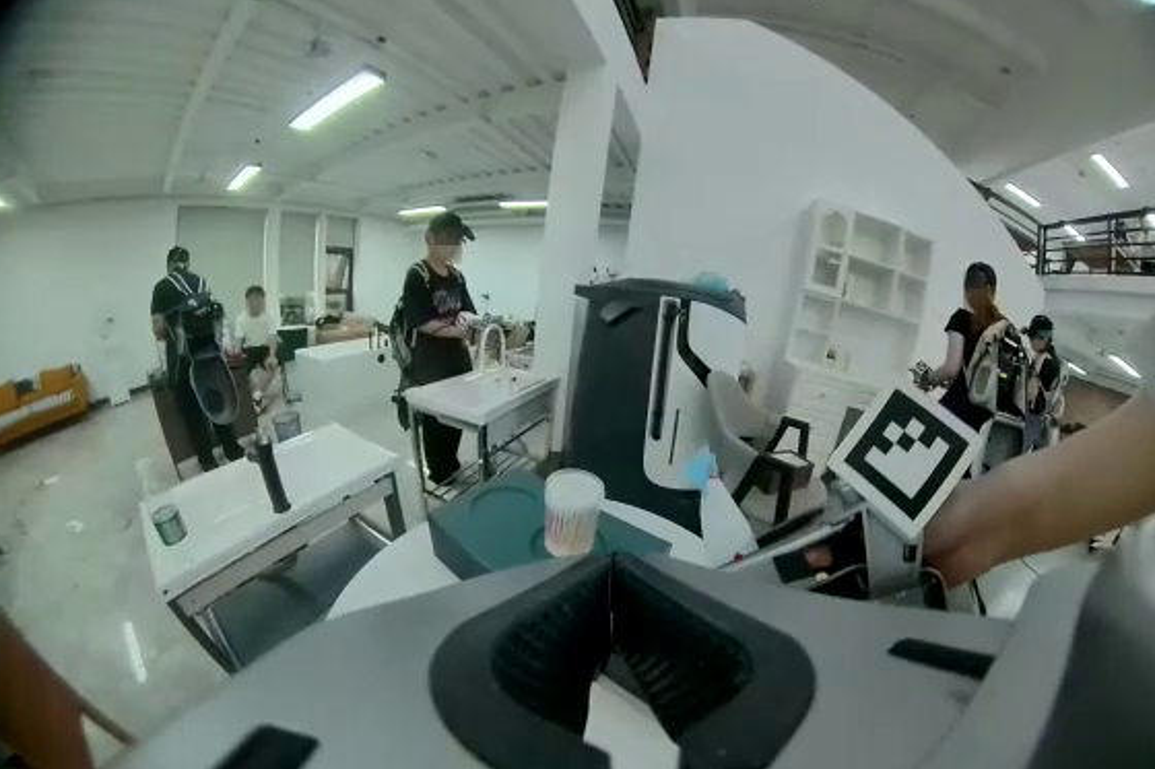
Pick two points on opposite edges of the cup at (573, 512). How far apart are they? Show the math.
Real size ~ 5.2 cm
Opposite edges: (545, 512), (599, 512)
Size in the image = 599 - 545 = 54 px
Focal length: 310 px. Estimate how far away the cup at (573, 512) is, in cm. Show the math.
Depth = focal length * real size / size in the image = 310 * 5.2 / 54 = 29.9 cm
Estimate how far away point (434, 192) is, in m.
4.569
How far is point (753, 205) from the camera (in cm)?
224.7
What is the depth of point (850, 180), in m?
1.918
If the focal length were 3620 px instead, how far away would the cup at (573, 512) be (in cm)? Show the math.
Depth = focal length * real size / size in the image = 3620 * 5.2 / 54 = 348.6 cm
